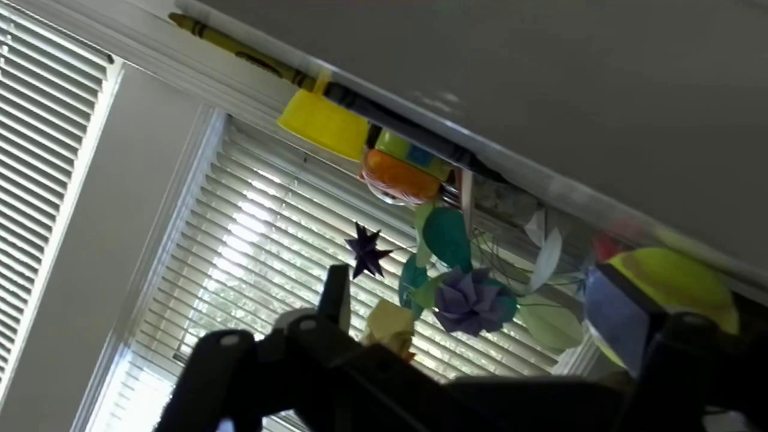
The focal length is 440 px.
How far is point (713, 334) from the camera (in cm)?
11.0
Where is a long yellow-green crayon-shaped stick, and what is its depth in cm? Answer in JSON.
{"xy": [185, 21], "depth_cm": 21.9}
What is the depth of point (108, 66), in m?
0.627
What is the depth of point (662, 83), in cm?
12.6
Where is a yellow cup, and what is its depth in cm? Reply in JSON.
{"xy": [313, 119], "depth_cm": 26.6}
